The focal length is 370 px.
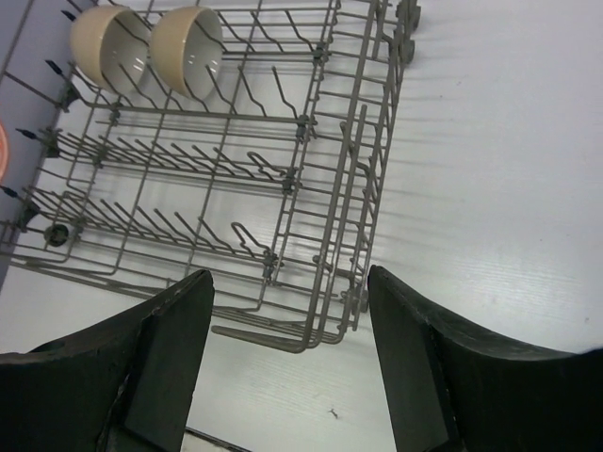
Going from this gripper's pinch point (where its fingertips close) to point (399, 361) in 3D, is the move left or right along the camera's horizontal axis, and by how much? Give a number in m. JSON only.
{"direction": "right", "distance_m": 0.032}

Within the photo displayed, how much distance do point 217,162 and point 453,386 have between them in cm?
48.3

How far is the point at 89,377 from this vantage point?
63 mm

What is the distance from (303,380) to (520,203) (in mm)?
327

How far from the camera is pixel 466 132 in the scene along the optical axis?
0.456 meters

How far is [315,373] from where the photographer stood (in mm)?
445

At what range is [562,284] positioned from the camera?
1.300 ft

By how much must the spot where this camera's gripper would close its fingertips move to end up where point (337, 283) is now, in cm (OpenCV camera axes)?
(4.7, 4.7, 30.0)

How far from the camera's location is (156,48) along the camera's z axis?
0.451 meters

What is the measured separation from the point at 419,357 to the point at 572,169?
17.41 inches

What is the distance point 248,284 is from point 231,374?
11.5cm

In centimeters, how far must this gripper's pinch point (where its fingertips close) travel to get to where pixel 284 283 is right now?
31.4

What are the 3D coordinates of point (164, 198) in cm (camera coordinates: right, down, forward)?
(-20.2, -4.4, 54.1)

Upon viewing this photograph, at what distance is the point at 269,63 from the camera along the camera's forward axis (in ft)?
1.739

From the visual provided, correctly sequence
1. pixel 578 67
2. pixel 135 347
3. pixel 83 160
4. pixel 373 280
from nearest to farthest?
pixel 135 347 < pixel 373 280 < pixel 578 67 < pixel 83 160

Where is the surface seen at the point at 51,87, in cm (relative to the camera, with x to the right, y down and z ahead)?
(-36.1, -20.3, 52.7)

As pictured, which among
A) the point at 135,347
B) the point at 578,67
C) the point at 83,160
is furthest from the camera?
the point at 83,160

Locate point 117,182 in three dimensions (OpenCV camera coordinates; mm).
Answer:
(-282, -71, 561)

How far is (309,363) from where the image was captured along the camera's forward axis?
450mm

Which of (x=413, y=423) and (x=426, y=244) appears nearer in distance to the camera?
(x=413, y=423)

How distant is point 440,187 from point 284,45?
0.978 feet

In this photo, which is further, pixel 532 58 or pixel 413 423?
pixel 532 58

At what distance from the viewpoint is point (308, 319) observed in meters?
0.222

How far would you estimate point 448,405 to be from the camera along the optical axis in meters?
0.069

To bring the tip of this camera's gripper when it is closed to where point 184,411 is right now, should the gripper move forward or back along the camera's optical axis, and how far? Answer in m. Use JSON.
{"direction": "back", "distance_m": 0.036}

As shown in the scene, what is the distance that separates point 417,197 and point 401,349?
0.379 meters

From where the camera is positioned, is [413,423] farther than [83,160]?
No
